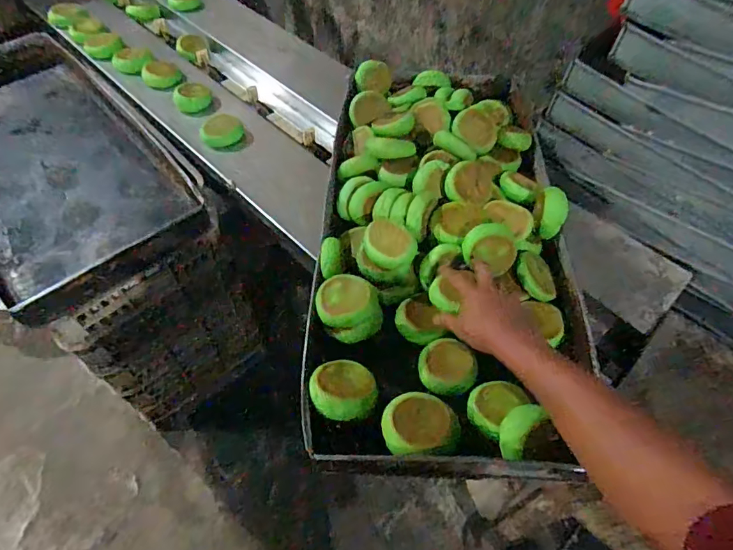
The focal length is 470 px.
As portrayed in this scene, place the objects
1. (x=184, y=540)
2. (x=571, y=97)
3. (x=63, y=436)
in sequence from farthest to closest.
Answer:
(x=63, y=436)
(x=184, y=540)
(x=571, y=97)

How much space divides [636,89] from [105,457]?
1648mm

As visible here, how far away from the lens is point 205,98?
1.011 metres

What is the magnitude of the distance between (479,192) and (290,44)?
0.934 metres

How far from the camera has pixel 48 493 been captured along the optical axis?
140.3 centimetres

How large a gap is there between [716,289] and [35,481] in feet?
5.943

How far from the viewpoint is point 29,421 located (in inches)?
59.97

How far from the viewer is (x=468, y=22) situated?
1490 mm

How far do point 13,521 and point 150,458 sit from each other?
0.391m

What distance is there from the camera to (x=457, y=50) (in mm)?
1564

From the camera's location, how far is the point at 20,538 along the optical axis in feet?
4.381

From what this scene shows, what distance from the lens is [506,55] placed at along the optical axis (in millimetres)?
1455

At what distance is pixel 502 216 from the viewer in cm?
74.8

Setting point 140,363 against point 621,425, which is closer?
point 621,425

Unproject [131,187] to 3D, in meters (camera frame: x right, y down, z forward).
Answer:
(-0.482, -0.181, 0.959)

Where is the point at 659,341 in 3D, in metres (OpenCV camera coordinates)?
(0.437, 0.098, 0.704)

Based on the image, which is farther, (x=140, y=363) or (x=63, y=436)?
(x=63, y=436)

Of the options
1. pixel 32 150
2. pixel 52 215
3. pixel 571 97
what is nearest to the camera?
pixel 571 97

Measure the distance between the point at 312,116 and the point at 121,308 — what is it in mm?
611

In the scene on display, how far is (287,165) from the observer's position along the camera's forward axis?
3.173ft

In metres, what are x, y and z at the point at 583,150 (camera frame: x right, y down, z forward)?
(0.408, -0.234, 0.873)

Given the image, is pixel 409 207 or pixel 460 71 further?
pixel 460 71

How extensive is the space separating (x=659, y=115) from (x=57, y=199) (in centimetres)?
110.9
